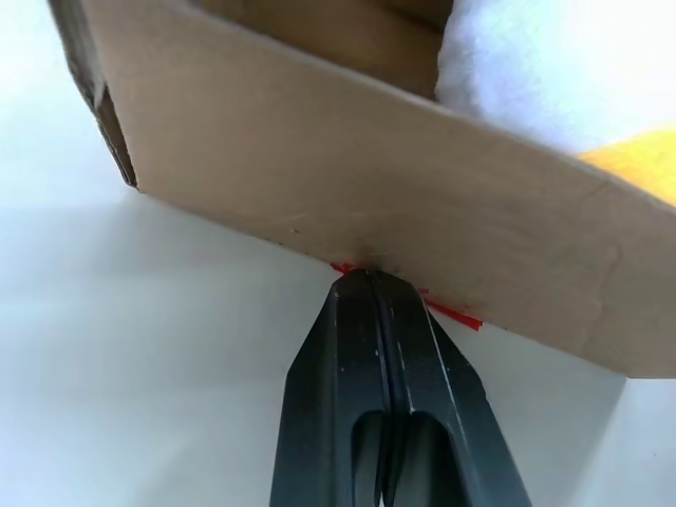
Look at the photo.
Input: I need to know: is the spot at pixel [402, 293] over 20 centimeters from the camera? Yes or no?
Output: No.
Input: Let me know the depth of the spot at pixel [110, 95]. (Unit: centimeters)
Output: 6.0 centimeters.
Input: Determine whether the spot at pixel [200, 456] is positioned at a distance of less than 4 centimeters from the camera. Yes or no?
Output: No.
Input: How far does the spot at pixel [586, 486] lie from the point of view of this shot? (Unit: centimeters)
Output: 10.3 centimeters.
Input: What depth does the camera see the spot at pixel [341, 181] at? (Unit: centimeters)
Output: 6.2 centimeters.
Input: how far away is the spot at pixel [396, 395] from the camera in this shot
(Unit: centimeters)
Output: 5.9 centimeters.
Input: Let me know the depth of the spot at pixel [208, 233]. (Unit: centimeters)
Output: 9.3 centimeters.
